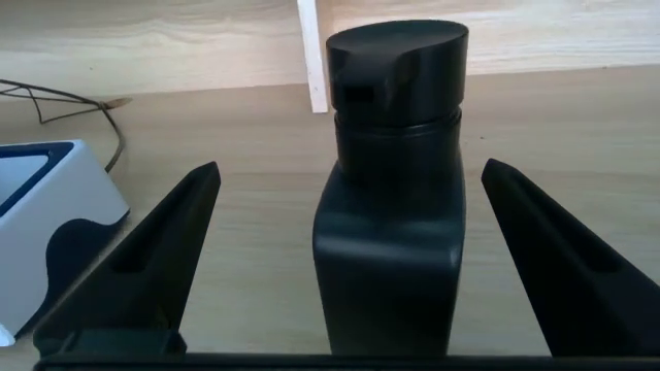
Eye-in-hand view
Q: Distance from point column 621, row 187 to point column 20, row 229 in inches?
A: 14.9
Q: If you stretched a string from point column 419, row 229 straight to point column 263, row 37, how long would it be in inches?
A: 17.6
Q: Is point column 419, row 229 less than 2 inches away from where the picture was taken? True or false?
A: False.
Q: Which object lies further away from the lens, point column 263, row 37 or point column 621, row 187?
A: point column 263, row 37
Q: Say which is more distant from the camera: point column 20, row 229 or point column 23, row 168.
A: point column 23, row 168
